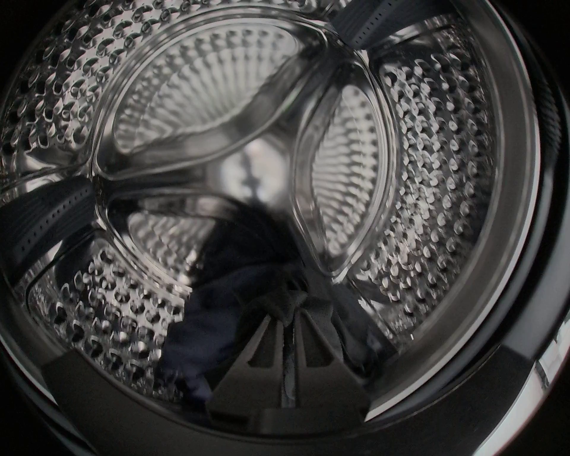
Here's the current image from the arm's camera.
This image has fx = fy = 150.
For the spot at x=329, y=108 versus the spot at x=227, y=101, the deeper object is the spot at x=329, y=108.
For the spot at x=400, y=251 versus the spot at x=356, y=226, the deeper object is the spot at x=356, y=226.
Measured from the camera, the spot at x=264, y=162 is 167 mm away.
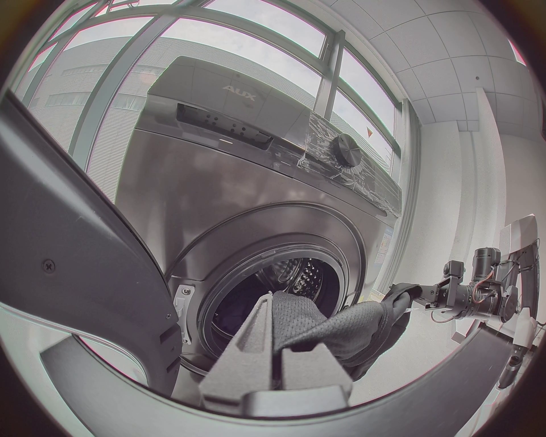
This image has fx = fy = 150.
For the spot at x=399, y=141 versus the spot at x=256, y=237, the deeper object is the spot at x=399, y=141.
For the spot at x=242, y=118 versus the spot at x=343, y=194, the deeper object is the spot at x=343, y=194.
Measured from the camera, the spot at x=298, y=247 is 230 mm away.
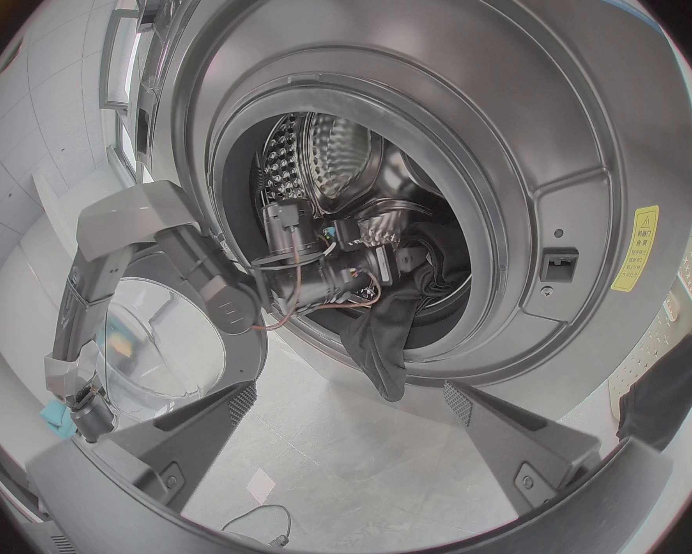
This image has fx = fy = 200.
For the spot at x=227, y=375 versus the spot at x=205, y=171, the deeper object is the spot at x=227, y=375.
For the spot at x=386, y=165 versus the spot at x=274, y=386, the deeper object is the spot at x=274, y=386.
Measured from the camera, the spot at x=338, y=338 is 311 mm away.
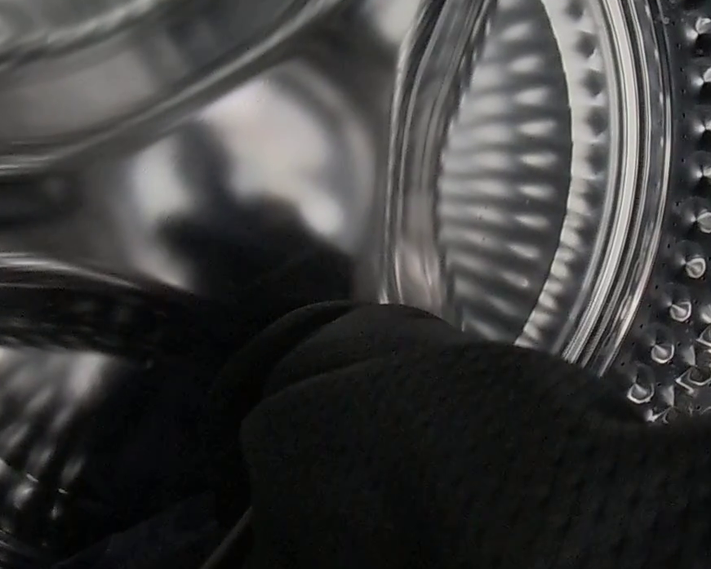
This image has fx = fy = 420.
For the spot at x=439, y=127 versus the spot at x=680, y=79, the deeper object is the spot at x=680, y=79.
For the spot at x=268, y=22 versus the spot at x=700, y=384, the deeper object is the spot at x=700, y=384.
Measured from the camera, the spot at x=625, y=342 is 238 mm away.
